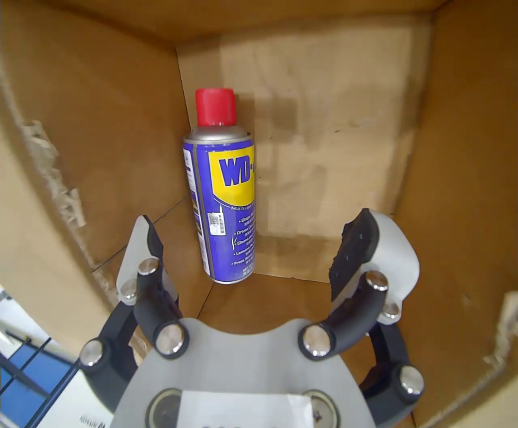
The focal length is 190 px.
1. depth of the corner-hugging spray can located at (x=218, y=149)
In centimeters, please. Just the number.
15.3
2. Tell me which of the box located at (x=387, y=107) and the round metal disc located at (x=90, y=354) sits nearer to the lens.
round metal disc
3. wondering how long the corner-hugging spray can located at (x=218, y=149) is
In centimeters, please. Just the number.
19.1
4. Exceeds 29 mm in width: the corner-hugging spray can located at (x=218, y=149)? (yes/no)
yes
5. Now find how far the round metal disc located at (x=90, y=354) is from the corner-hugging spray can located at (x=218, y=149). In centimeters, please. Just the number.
13.6
